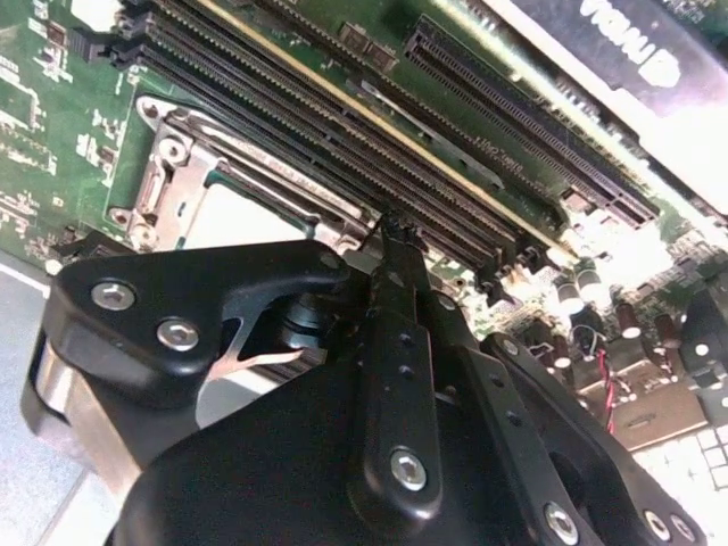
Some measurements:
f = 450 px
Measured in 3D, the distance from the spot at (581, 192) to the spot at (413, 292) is 6.9 centimeters.
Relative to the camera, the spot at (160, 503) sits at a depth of 5.1 centimeters.
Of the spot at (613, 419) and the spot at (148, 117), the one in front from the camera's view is the spot at (148, 117).
